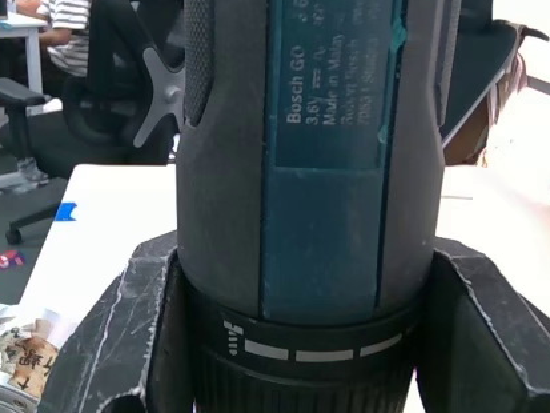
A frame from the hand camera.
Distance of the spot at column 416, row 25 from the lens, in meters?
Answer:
0.060
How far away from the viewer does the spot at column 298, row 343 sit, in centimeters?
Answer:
6.9
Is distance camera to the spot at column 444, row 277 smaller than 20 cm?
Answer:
Yep.
